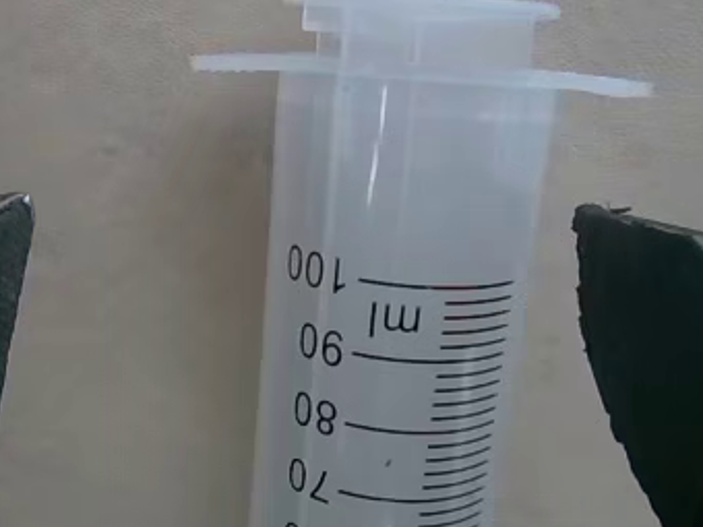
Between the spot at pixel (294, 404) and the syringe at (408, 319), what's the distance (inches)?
0.9
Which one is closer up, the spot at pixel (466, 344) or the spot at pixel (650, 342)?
spot at pixel (650, 342)
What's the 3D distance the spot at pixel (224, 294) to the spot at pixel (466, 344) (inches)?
1.8
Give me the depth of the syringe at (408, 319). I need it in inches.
4.5
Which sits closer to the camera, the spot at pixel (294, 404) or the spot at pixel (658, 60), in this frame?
spot at pixel (294, 404)
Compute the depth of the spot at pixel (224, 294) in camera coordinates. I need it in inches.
5.6
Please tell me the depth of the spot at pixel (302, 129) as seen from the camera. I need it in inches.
4.5
